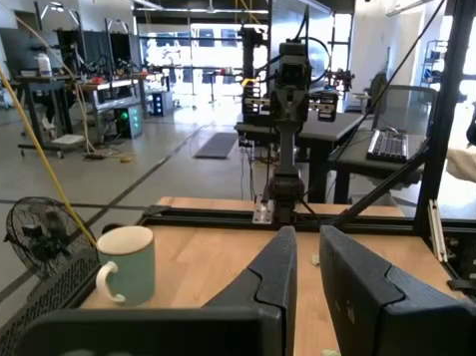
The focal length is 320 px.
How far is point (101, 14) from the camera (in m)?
4.438
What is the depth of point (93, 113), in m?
4.499
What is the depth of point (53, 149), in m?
4.104
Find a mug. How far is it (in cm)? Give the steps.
Location: (125, 280)
Edge pixels: (102, 266), (154, 266)
Span in pixels = 154 − 102 = 52 px
Physical span ≈ 8.4 cm
Distance from the camera = focal length × physical span / span in pixels = 320 × 8.4 / 52 = 51.7 cm
